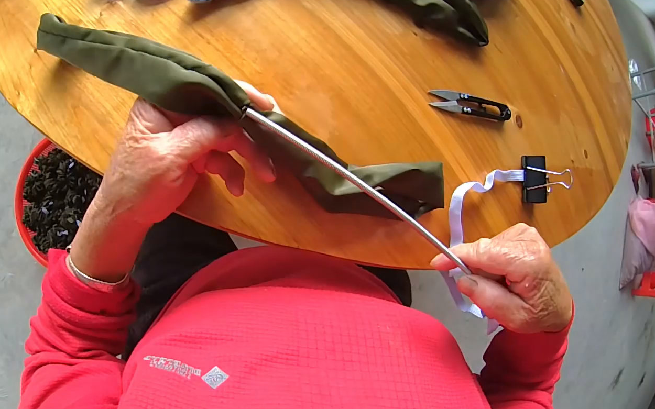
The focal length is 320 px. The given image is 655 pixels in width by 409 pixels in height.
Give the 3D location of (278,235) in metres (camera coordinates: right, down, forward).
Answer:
(-0.038, 0.024, 0.249)

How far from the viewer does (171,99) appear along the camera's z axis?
16.8 centimetres

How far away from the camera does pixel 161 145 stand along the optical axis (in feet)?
0.513

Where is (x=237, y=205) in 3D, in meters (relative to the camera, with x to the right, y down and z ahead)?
(-0.069, 0.001, 0.244)

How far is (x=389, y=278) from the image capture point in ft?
1.737

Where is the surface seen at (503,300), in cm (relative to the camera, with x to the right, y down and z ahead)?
(12.1, 6.1, 18.6)

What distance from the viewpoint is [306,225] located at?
25.5cm

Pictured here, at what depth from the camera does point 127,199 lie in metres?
0.158

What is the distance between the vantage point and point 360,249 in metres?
0.267

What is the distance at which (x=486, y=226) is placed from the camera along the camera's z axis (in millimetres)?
301

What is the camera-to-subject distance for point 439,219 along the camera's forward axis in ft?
0.939

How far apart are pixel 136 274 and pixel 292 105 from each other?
333 millimetres

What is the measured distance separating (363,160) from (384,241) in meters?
0.070

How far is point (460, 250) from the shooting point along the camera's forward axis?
203 millimetres

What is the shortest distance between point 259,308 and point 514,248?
0.179 m
